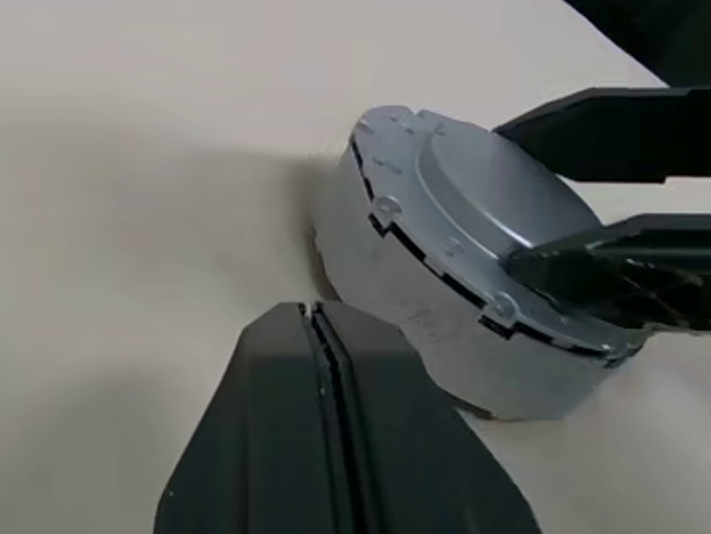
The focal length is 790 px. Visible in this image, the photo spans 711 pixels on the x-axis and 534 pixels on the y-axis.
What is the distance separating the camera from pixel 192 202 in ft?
0.700

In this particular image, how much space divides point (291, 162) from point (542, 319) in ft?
0.343

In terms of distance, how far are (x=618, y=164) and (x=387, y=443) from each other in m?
0.190

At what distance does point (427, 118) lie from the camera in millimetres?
230

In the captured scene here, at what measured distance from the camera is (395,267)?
192mm

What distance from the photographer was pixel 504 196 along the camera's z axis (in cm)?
20.4

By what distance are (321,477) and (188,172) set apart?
0.562 ft

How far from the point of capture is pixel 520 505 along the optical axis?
66 millimetres

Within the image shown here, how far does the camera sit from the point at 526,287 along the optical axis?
188 millimetres

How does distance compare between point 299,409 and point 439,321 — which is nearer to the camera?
point 299,409

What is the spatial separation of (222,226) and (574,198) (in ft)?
0.324

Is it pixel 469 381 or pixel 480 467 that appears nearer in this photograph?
pixel 480 467

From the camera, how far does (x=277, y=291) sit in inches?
8.07

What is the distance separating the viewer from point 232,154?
0.240 m

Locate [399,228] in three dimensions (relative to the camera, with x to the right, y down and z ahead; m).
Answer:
(0.010, -0.009, 0.189)

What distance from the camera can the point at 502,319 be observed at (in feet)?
0.601

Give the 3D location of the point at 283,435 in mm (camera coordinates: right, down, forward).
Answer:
(-6, 14, 67)

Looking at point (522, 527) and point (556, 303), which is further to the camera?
point (556, 303)

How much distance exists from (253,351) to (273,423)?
0.51 inches

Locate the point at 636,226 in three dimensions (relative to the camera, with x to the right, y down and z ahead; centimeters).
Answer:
(6.1, -0.9, 18.0)

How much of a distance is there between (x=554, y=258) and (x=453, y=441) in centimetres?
11.8
